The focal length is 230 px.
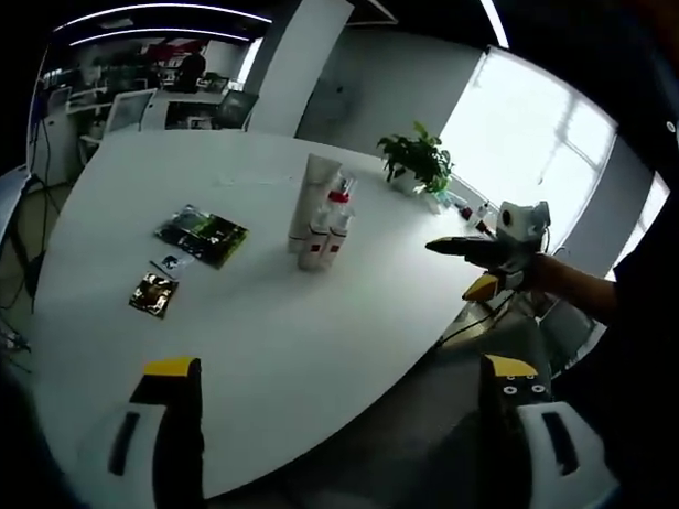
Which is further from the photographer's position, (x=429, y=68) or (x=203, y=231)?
(x=429, y=68)

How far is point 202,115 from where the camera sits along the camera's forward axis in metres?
1.704

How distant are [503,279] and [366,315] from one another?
225 mm

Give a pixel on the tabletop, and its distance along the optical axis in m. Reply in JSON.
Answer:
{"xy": [283, 355], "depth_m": 0.270}

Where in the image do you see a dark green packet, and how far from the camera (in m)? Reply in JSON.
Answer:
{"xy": [203, 237], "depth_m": 0.360}

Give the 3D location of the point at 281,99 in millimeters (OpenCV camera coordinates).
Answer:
(-732, -1941, 2388)

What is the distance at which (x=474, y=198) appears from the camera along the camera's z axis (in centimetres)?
212.3

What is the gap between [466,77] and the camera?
1.755 metres

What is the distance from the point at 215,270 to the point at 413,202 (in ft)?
3.177

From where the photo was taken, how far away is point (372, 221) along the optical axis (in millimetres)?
676

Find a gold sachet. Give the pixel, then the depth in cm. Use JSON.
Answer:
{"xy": [154, 295], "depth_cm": 24.1}

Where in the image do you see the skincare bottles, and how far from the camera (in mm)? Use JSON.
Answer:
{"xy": [323, 228], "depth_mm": 361}

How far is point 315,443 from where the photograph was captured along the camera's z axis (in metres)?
0.193

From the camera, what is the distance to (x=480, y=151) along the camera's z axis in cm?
198.3

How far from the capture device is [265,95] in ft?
7.261

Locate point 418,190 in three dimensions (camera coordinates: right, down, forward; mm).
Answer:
(402, -330, 1111)

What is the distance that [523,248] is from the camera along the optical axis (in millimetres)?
248

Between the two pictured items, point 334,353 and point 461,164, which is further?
point 461,164

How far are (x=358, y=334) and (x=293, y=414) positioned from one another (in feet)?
0.535

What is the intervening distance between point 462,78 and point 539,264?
9.031 ft

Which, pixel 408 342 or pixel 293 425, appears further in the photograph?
pixel 408 342
